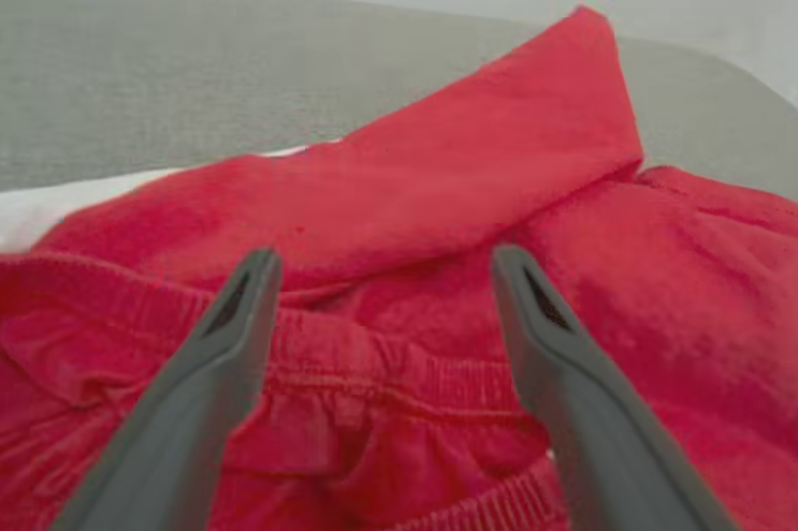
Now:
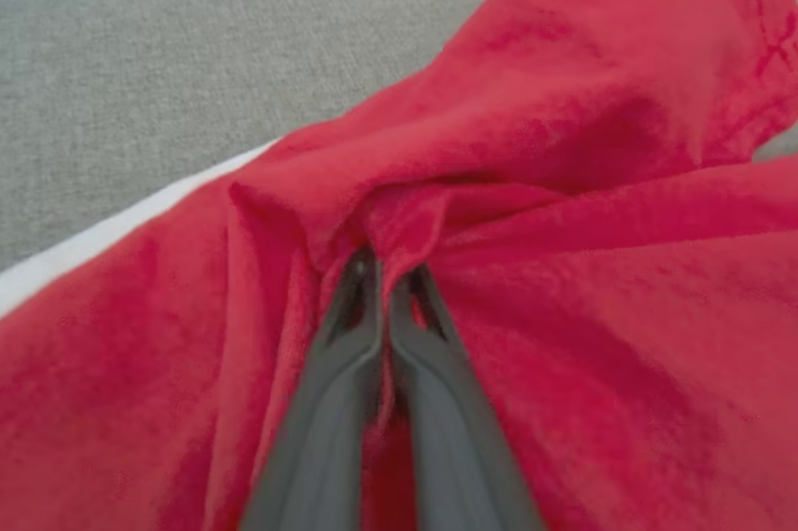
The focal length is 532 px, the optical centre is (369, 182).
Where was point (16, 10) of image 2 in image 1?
[113, 43]
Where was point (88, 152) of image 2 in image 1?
[174, 134]
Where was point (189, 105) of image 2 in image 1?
[237, 118]
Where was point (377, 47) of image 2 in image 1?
[354, 105]
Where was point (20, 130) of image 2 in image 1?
[128, 114]
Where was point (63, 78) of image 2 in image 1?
[153, 90]
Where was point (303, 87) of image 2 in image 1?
[308, 119]
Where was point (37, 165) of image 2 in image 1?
[142, 135]
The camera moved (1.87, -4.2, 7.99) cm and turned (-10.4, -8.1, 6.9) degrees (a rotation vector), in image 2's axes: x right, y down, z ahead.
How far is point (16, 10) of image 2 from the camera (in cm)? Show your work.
Same point in image 1: (113, 43)
Lens distortion: small
With the camera's turn undone = (113, 43) rotated by (10.4, 8.1, -6.9) degrees = (168, -26)
Parallax in x = 168 - 16 = 152 px
Pixels from centre = 168 - 369 = -201 px
Depth = (focal length * move right - pixels from centre * move ahead) / parallax = (532 * 1.87 - (-201) * 7.99) / 152 = (994.84 - (-1605.99)) / 152 = 2600.83 / 152 = 17.1 cm
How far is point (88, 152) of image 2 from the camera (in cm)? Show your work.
Same point in image 1: (174, 134)
Lens distortion: small
With the camera's turn undone = (174, 134) rotated by (10.4, 8.1, -6.9) degrees = (241, 58)
Parallax in x = 241 - 88 = 153 px
Pixels from centre = 241 - 369 = -128 px
Depth = (focal length * move right - pixels from centre * move ahead) / parallax = (532 * 1.87 - (-128) * 7.99) / 153 = (994.84 - (-1022.72)) / 153 = 2017.56 / 153 = 13.2 cm
